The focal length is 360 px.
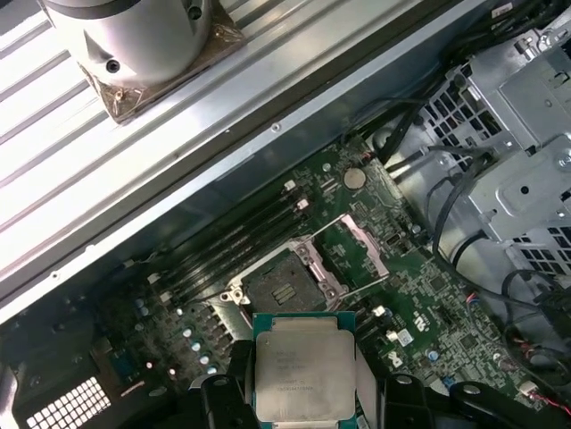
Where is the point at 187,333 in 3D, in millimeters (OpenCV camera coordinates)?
(-86, 103, 317)

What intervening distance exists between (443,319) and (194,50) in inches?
13.61

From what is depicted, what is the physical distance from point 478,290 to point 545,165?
12.0 cm

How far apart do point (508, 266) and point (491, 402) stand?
28.5cm

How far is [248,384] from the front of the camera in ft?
0.438

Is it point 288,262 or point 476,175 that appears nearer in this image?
point 476,175

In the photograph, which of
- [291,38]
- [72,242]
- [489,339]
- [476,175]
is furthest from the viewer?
[291,38]

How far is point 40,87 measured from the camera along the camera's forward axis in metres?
0.373

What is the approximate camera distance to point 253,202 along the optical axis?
330 millimetres

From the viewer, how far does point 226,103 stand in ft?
1.197

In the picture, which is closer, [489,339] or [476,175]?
[476,175]

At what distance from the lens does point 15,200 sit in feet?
1.188

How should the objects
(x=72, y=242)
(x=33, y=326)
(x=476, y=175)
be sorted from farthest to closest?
(x=476, y=175)
(x=33, y=326)
(x=72, y=242)

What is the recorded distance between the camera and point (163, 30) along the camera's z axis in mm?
306

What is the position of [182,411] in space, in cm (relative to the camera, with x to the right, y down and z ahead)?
(-3.0, 5.8, 10.5)

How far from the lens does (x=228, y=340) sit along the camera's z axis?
318 millimetres

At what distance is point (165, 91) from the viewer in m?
0.362

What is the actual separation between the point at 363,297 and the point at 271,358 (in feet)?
0.620

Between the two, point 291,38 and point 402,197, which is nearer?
point 402,197

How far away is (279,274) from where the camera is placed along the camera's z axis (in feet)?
1.061

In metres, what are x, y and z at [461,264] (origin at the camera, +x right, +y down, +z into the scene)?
(0.170, 0.044, 0.336)

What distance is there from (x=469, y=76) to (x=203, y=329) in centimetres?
30.1

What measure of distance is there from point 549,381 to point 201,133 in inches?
15.56
